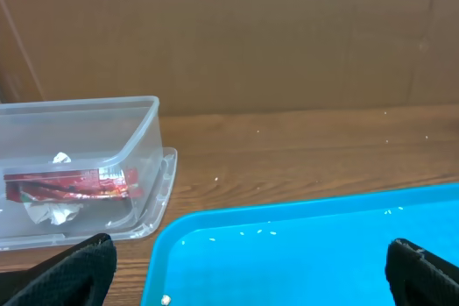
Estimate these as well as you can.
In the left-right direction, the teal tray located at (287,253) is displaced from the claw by 4 centimetres right.
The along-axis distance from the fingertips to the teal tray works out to 15 centimetres.
